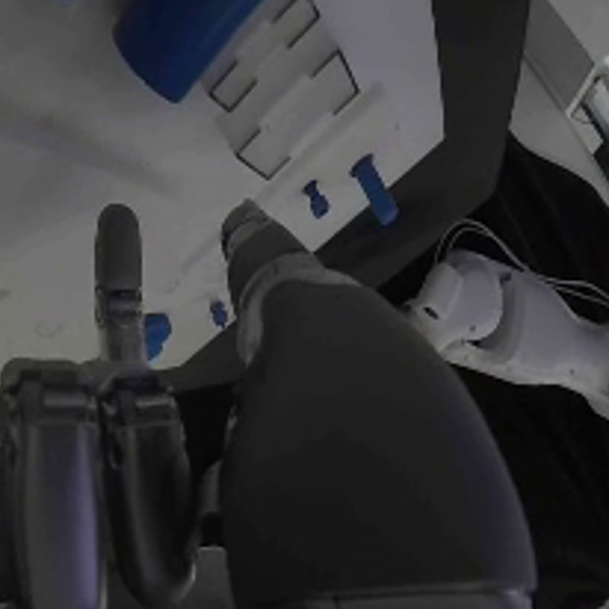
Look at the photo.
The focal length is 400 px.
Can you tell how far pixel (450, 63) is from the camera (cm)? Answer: 28
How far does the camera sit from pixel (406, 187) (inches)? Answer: 17
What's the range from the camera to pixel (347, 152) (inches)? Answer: 11
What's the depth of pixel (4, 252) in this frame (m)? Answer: 0.15
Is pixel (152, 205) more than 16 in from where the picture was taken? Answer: No
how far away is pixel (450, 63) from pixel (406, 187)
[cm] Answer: 16
